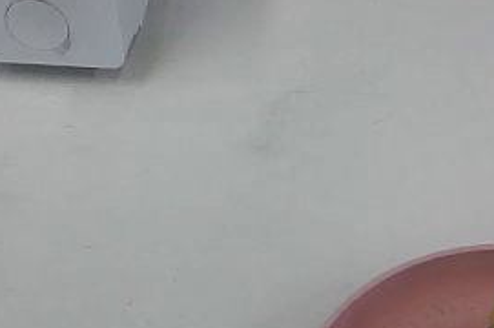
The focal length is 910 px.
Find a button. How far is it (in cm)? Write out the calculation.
Position in the image: (33, 20)
Edge pixels: (6, 25), (68, 25)
Size in the image = 68 - 6 = 62 px
Actual size ~ 3.6 cm
Distance = focal length * actual size / size in the image = 910 * 3.6 / 62 = 52.8 cm
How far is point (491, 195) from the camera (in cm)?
47.7
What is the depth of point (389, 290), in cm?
40.8
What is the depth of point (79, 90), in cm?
54.2
